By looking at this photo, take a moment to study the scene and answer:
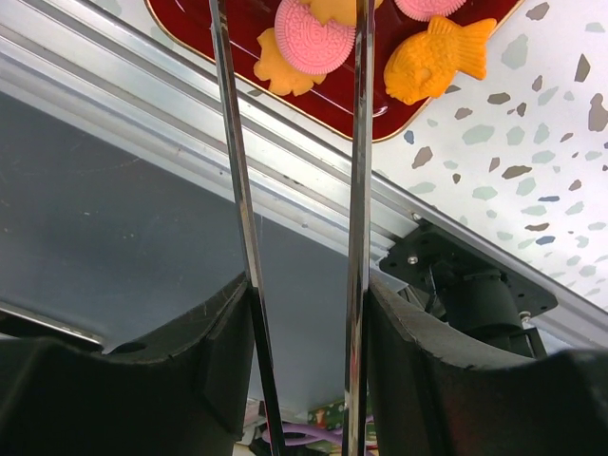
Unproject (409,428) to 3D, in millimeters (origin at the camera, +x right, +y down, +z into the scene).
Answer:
(20, 39, 74)

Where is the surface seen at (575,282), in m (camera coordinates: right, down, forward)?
(0.274, 0.051, 0.384)

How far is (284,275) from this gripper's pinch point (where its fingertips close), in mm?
240

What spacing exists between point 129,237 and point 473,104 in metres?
0.312

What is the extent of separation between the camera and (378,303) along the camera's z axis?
0.108 meters

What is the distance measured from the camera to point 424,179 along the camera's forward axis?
0.963 ft

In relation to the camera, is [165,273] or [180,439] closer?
[180,439]

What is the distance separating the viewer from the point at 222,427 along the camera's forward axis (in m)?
0.087

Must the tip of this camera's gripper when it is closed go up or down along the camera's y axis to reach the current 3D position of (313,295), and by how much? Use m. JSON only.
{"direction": "down", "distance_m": 0.051}

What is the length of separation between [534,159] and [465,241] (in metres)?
0.096

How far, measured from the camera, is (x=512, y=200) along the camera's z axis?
306 millimetres

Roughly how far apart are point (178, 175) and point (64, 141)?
0.085 m

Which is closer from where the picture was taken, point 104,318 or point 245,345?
point 245,345

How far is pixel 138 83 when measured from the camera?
24.3cm

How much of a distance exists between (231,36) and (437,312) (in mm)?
298

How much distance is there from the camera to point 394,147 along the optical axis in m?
0.273

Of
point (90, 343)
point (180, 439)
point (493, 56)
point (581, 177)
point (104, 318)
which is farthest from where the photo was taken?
point (90, 343)

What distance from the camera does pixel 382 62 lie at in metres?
0.220

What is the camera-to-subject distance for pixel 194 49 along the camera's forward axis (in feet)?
0.681

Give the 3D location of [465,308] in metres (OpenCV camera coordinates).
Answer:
(0.140, 0.068, 0.339)

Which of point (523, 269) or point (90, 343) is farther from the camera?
point (90, 343)

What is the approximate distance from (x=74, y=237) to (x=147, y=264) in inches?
2.80

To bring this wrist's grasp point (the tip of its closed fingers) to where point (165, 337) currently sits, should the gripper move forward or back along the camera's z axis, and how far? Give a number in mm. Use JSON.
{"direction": "back", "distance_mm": 68}

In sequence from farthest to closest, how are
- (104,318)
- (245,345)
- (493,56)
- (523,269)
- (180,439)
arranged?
(104,318), (523,269), (493,56), (245,345), (180,439)

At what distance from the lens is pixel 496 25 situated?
0.619ft

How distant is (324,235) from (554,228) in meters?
0.204

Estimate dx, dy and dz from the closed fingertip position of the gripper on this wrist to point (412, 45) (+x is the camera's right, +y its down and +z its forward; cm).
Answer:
(5.6, -12.0, 5.2)
